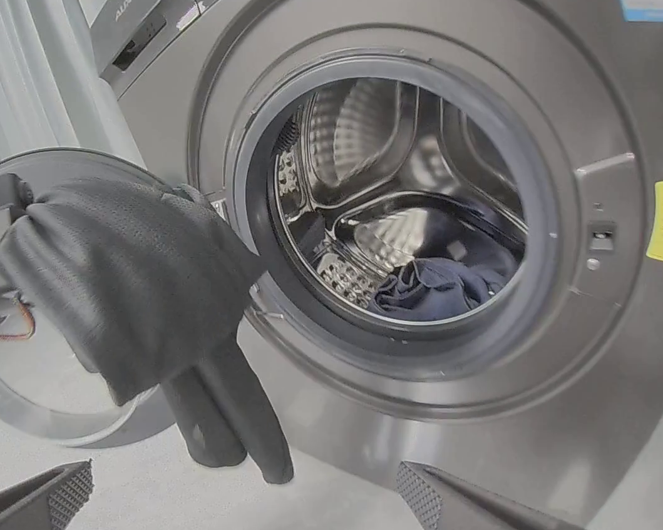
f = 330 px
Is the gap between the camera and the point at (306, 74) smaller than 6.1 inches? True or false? false
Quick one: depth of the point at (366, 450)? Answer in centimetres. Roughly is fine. 47 centimetres
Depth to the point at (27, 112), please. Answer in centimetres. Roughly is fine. 112 centimetres
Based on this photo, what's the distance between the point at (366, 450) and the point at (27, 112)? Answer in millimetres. 2027 millimetres
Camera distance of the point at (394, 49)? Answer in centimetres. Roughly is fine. 22 centimetres
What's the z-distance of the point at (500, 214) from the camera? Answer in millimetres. 520 millimetres
